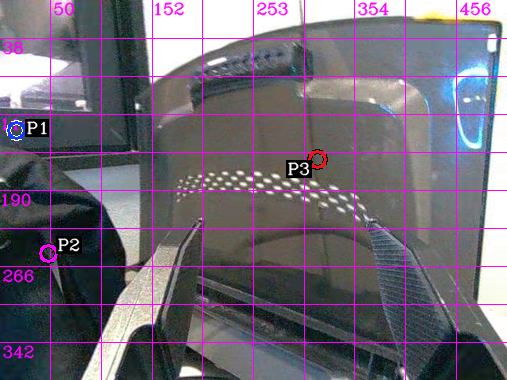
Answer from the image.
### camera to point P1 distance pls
Roughly 528 mm from the viewpoint.

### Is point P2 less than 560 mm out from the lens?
yes

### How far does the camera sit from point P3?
Point P3 sits about 283 mm away.

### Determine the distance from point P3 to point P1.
Looks like 517 mm.

